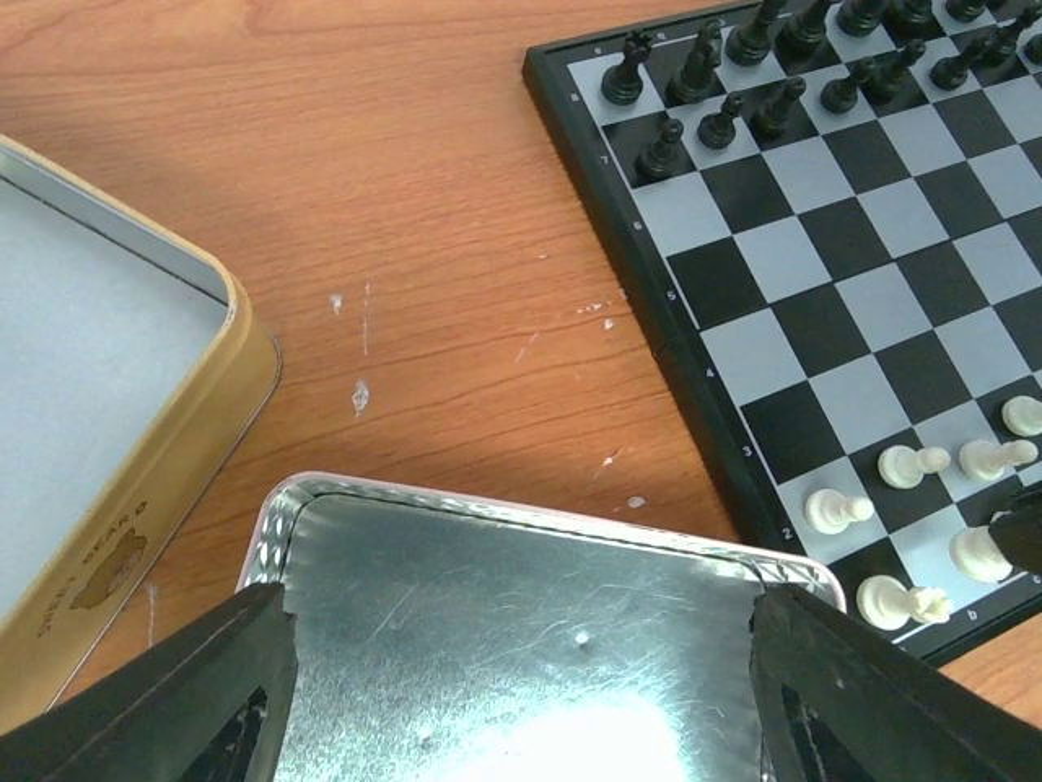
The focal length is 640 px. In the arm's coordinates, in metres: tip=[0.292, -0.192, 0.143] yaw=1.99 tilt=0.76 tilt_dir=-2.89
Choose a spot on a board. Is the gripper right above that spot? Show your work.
Board: pixel (831, 281)
Where the gripper would land: (465, 611)
Error right in the picture ≈ 0.143 m
Error up in the picture ≈ 0.126 m
Picture right, in the arm's axes = (cos(yaw), sin(yaw)) = (cos(1.99), sin(1.99)) = (-0.407, 0.913)
Picture up, in the arm's axes = (-sin(yaw), cos(yaw)) = (-0.913, -0.407)
Move = error right * picture right + error up * picture up = 0.143 * (-0.407, 0.913) + 0.126 * (-0.913, -0.407) = (-0.173, 0.079) m
New position = tip + move = (0.292, -0.192) + (-0.173, 0.079) = (0.119, -0.113) m
Length of the move = sqrt((-0.173)^2 + 0.079^2) = 0.190 m
Lined up (within 0.02 m)? 0.190 >= 0.02, so no
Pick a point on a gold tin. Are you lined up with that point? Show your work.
Gold tin: pixel (139, 359)
Where the gripper would land: (465, 611)
Error right in the picture ≈ -0.120 m
Error up in the picture ≈ 0.085 m
Picture right, in the arm's axes = (cos(yaw), sin(yaw)) = (cos(1.99), sin(1.99)) = (-0.407, 0.913)
Picture up, in the arm's axes = (-sin(yaw), cos(yaw)) = (-0.913, -0.407)
Move = error right * picture right + error up * picture up = -0.120 * (-0.407, 0.913) + 0.085 * (-0.913, -0.407) = (-0.029, -0.144) m
New position = tip + move = (0.292, -0.192) + (-0.029, -0.144) = (0.263, -0.336) m
Length of the move = sqrt((-0.029)^2 + (-0.144)^2) = 0.147 m
Lined up (within 0.02 m)? 0.147 >= 0.02, so no
